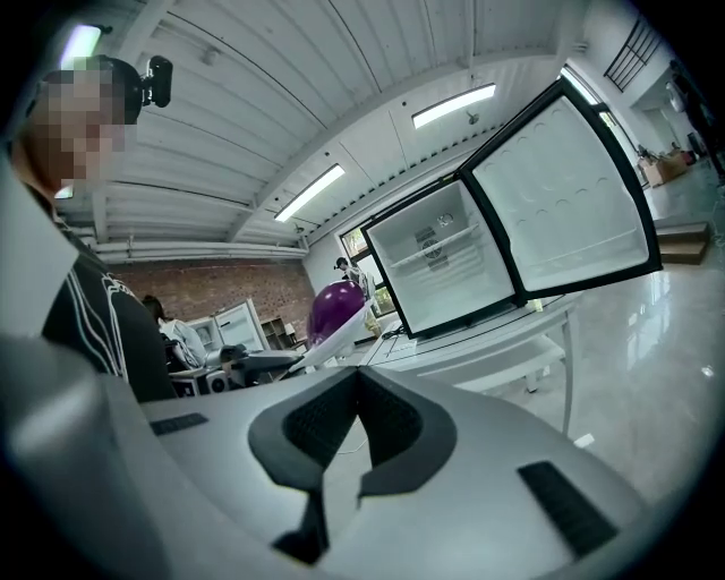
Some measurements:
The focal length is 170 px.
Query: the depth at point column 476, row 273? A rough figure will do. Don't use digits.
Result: six hundred sixty-seven millimetres
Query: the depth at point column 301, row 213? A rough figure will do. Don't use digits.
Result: three thousand twenty-two millimetres
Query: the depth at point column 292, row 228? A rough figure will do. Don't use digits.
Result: three thousand three hundred sixty-two millimetres
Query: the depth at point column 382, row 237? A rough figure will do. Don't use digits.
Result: six hundred ninety-four millimetres
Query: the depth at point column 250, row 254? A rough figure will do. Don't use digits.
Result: two thousand seven hundred eighty-six millimetres
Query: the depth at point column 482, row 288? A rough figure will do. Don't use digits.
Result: six hundred fifty-seven millimetres
